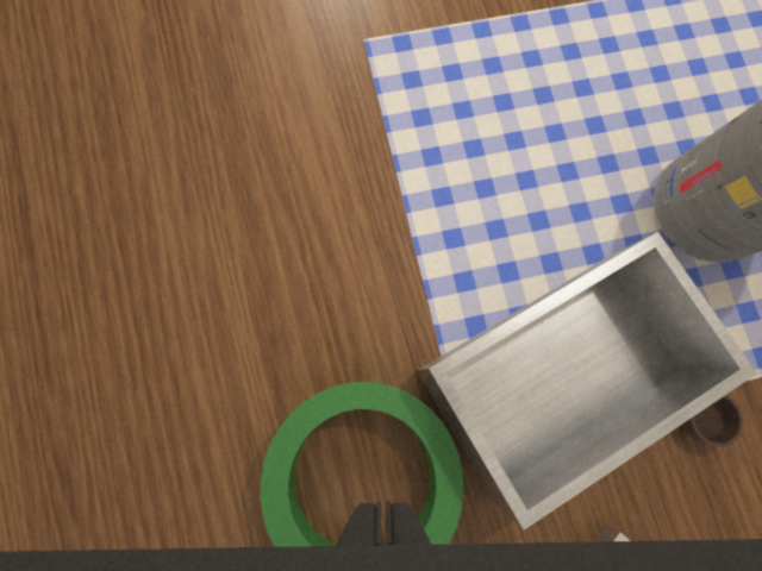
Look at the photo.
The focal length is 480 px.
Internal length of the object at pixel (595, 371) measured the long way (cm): 13 centimeters
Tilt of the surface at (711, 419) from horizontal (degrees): 0 degrees
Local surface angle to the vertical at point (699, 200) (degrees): 0 degrees
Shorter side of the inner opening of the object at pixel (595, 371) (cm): 7 centimeters
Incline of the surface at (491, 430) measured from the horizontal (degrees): 0 degrees
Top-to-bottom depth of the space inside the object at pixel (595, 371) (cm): 4 centimeters
